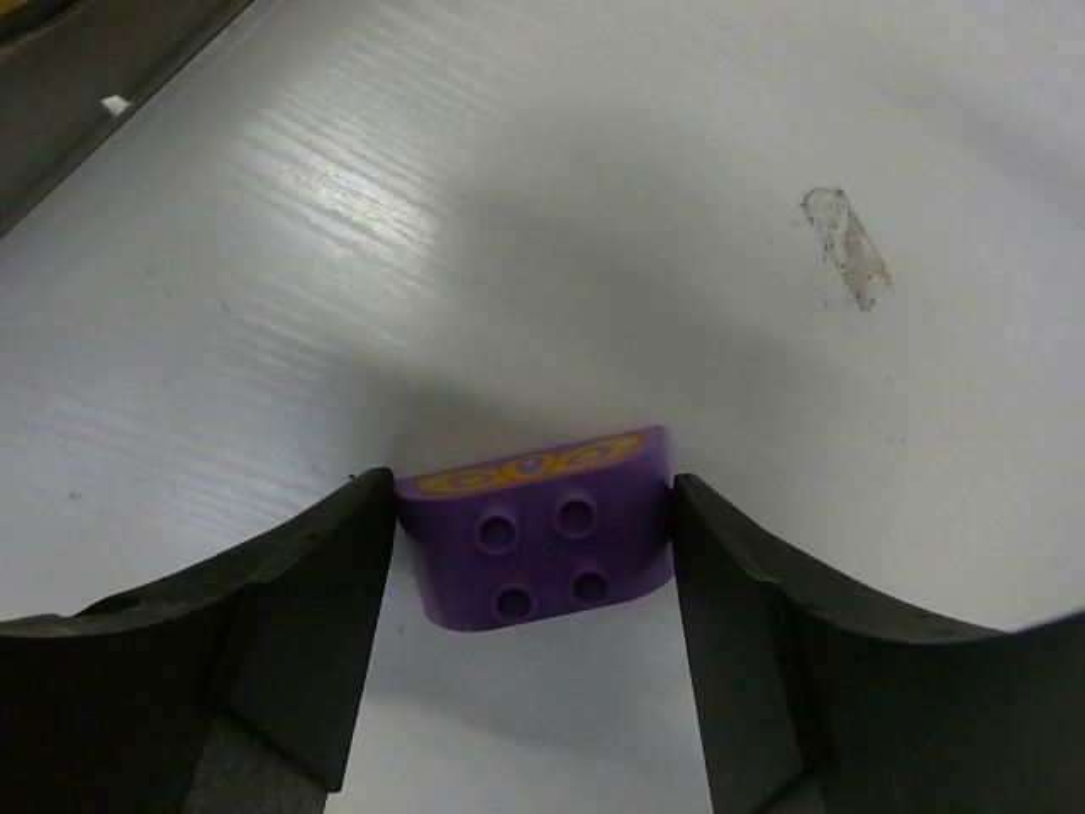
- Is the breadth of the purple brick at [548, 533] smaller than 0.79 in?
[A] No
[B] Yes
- A
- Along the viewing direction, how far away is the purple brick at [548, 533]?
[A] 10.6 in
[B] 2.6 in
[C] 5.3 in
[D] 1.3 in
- C
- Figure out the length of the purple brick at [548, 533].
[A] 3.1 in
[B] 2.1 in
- B
